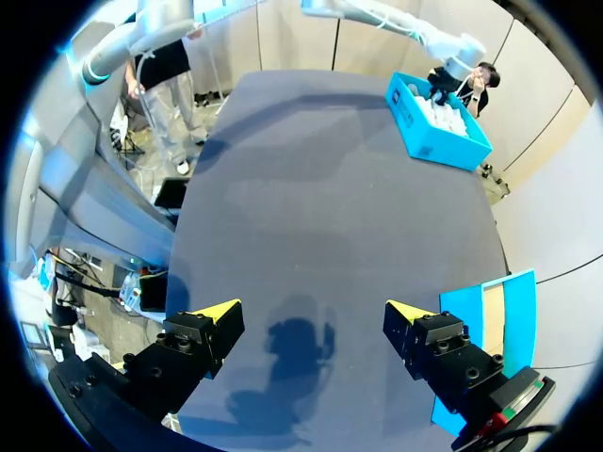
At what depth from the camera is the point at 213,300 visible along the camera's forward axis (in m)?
0.363

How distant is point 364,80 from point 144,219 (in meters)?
1.112

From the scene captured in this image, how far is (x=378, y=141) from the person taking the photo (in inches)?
21.63

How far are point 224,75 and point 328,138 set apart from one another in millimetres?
2053

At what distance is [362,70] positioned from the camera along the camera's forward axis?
1.315 m

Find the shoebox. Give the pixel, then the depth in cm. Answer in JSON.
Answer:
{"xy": [439, 141], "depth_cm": 45.2}

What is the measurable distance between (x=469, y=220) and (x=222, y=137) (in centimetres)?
81.1

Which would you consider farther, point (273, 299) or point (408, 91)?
point (408, 91)

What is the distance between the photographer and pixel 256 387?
11.89 inches

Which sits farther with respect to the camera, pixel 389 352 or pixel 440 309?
pixel 440 309

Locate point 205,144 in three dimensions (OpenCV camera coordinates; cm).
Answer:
(-34.2, -27.5, 51.6)

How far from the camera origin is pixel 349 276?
1.314ft

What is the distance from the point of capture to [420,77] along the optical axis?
1240mm

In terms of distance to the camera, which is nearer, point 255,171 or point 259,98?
point 255,171

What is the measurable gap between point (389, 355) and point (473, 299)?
0.280 metres

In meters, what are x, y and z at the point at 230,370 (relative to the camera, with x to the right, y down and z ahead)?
(-0.174, 0.289, 0.311)

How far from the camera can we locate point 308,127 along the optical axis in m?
0.553

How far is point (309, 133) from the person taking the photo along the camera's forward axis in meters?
0.543
